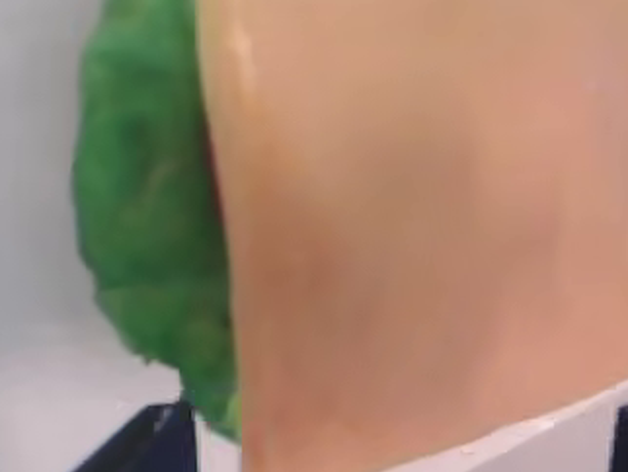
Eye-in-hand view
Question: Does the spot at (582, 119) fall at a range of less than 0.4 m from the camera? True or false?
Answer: True

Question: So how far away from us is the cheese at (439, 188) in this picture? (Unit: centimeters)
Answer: About 15 cm

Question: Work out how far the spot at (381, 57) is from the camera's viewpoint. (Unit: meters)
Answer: About 0.14 m

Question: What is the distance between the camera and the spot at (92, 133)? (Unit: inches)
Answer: About 6 in

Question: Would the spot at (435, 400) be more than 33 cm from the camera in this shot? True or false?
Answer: False

